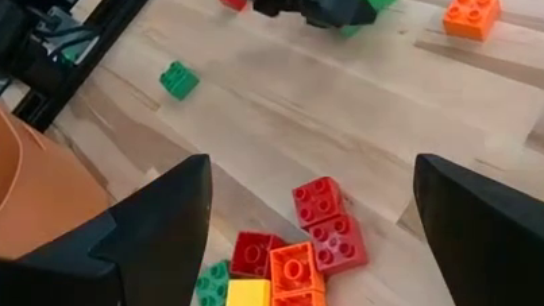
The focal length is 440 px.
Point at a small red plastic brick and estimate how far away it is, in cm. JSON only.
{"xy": [255, 243], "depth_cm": 33.0}
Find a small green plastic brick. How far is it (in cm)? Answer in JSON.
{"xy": [180, 80], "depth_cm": 47.4}
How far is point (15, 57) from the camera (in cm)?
53.2
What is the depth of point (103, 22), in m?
0.628
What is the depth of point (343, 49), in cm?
40.7
